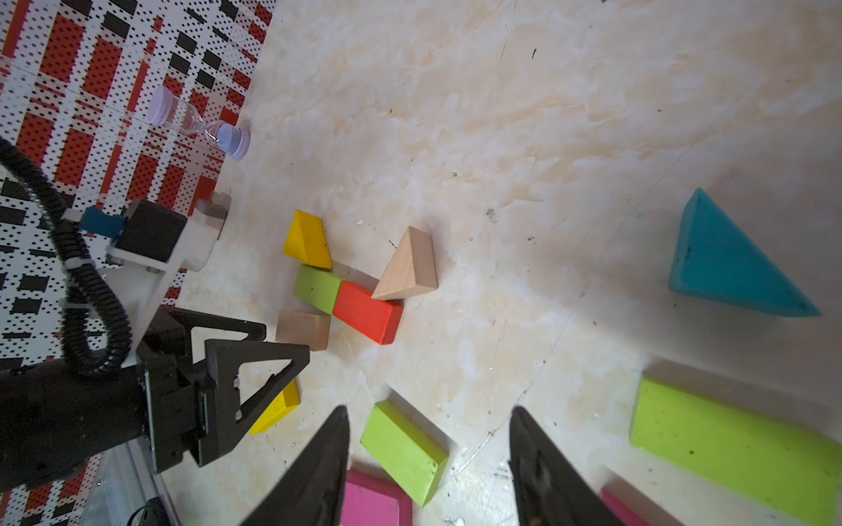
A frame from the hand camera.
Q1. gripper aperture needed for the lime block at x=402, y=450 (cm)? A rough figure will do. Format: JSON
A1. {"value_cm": 4}

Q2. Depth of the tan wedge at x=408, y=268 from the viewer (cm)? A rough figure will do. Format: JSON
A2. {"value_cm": 20}

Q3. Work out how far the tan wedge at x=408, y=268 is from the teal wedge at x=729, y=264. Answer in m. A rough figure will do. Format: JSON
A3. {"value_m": 0.16}

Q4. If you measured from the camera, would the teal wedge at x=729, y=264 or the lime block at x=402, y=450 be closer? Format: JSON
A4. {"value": "teal wedge"}

